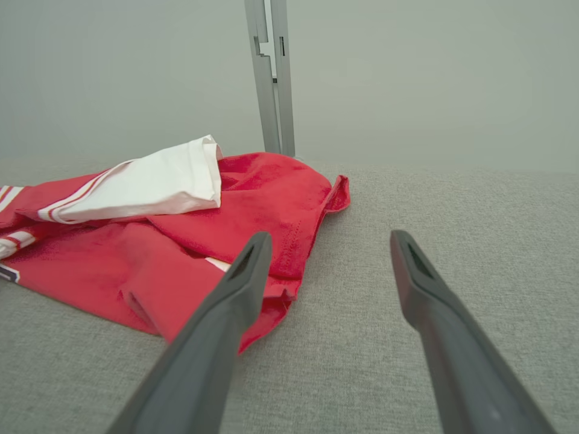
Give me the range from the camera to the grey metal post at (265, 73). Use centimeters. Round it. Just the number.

66

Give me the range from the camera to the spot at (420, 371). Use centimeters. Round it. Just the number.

16

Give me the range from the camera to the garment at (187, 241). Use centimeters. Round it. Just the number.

24

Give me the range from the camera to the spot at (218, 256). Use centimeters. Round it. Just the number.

23

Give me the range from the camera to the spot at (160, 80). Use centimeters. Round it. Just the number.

71

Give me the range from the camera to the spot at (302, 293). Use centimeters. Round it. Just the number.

21

